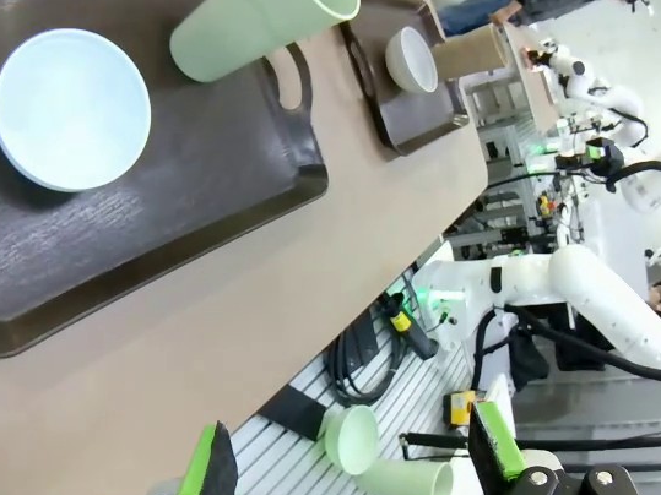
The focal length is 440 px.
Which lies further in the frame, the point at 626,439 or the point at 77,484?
the point at 626,439

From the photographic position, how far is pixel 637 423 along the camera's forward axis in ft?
4.257

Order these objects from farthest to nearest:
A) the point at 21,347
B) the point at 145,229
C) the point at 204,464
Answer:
the point at 145,229 → the point at 21,347 → the point at 204,464

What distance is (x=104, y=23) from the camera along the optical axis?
1.039 feet

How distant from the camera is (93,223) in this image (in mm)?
302

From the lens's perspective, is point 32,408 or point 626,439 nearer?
point 32,408

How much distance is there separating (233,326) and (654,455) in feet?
5.433

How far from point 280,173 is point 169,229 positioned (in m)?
0.179

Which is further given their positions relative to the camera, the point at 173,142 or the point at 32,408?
the point at 173,142

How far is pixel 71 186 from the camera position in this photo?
271mm

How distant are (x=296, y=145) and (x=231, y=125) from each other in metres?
0.098

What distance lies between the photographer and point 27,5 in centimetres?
25.4

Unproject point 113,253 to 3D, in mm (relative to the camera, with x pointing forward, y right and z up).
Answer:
(318, -169, -3)

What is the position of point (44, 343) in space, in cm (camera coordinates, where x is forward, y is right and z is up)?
(26.6, -20.3, -6.7)

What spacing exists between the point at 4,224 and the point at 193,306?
7.63 inches

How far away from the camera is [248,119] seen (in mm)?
480

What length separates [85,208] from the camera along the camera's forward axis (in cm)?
29.8

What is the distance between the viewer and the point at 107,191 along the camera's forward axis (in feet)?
1.038

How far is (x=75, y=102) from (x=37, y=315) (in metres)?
0.155

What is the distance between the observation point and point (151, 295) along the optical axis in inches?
14.02

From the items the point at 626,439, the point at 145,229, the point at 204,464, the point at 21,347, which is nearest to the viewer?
the point at 204,464

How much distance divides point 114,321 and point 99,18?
0.259 m

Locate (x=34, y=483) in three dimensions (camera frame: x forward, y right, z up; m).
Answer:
(0.234, -0.209, -0.166)
